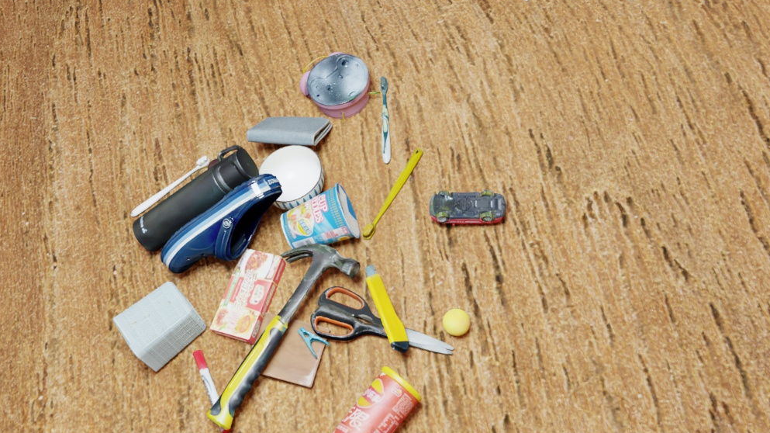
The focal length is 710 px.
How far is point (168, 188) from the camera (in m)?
1.33
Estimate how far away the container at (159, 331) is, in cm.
116.4
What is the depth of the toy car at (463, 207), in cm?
114.5
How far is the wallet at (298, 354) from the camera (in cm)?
112.5
